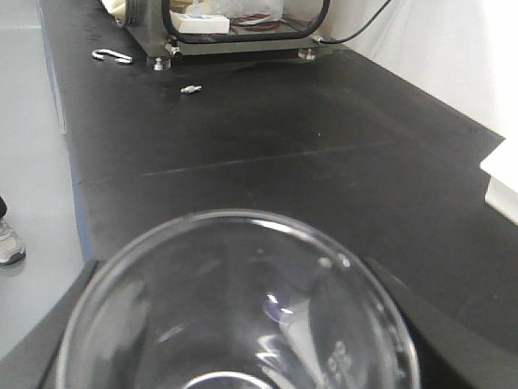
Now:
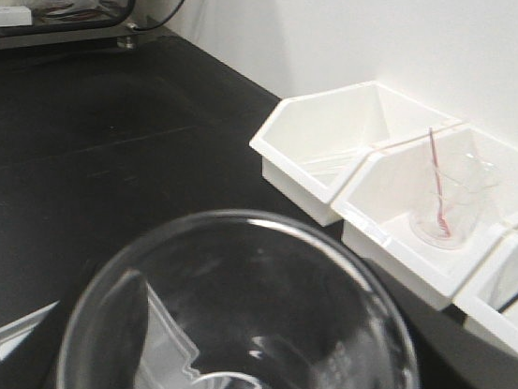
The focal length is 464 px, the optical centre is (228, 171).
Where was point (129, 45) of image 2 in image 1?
[310, 57]
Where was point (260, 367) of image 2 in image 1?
moved
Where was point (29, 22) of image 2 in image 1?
[227, 30]
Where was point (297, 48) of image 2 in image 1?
[510, 71]
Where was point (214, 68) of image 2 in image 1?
[397, 85]
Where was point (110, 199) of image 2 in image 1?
[338, 203]
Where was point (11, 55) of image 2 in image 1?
[209, 60]
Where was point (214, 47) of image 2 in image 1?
[399, 63]
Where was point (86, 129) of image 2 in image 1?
[296, 134]
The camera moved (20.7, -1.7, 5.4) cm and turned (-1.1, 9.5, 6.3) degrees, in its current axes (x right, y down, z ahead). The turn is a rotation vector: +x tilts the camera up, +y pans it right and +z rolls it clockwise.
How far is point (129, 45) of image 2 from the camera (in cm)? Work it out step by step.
Match in image 1: (310, 57)
Lens distortion: small
Without the rotation = (310, 57) rotated by (1.1, -9.5, -6.3) degrees = (219, 45)
Shift in x = 219 - 129 = 90 px
Pixels from centre = 219 - 228 = -9 px
Depth = (focal length * move right - pixels from centre * move ahead) / shift = (464 * 20.7 - (-9) * 5.4) / 90 = (9604.8 - (-48.6)) / 90 = 9653.4 / 90 = 107.3 cm
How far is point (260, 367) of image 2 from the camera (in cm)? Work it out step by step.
Match in image 1: it moved, so can't triangulate
Depth ~ 11.4 cm
